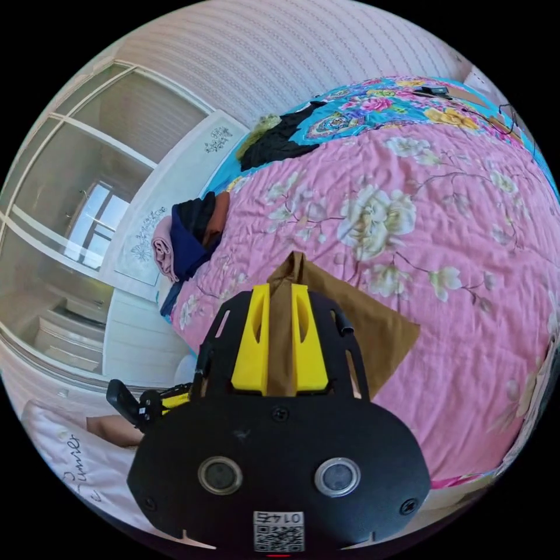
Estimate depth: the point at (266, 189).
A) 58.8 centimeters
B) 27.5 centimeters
A)

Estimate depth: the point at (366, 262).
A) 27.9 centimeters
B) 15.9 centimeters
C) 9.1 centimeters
A)

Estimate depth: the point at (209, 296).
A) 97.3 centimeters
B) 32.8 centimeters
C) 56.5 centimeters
C)

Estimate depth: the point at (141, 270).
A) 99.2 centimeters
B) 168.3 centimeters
A)

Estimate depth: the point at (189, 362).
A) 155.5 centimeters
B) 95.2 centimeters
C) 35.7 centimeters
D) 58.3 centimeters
D)

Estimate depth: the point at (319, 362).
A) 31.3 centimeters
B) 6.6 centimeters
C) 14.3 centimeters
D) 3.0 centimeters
B)

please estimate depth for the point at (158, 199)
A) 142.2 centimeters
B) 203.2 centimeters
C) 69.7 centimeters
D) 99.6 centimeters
D)

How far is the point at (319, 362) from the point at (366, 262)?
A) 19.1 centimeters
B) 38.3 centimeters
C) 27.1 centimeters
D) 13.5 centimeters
C)

